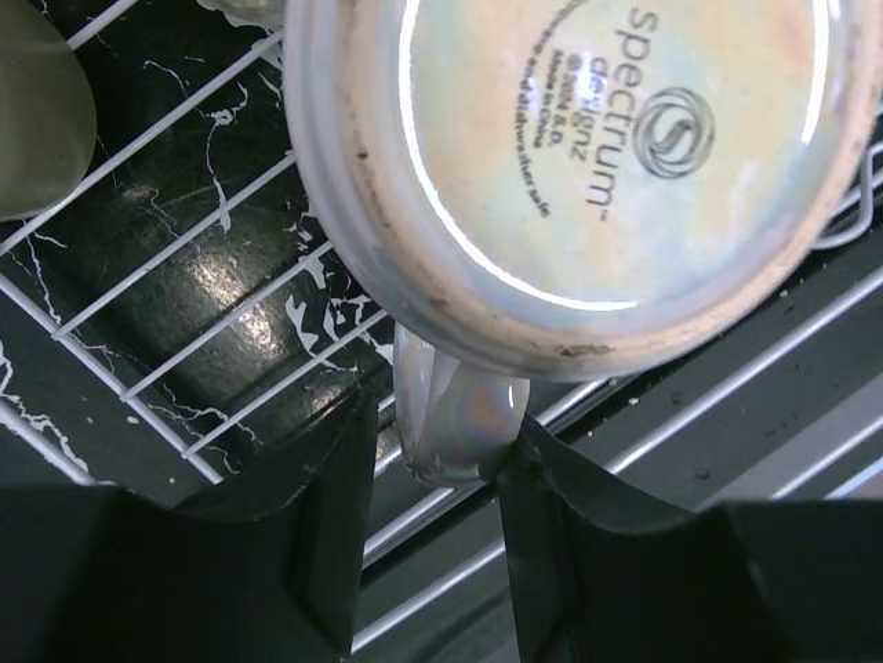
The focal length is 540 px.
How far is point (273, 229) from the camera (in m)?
0.199
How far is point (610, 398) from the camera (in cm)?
24.6
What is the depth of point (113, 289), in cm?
18.9
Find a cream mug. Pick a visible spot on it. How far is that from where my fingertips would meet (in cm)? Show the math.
Where the fingertips would meet: at (436, 406), depth ≈ 14.9 cm
Cream mug: at (566, 187), depth ≈ 7.5 cm
Forward = object depth - fingertip depth = 7.5 - 14.9 = -7.4 cm
Right of the fingertips ≈ 1.9 cm
Down from the fingertips ≈ -4.0 cm
Total distance = √(forward² + right² + down²) = √((-7.4)² + 1.9² + (-4.0)²) = 8.6 cm
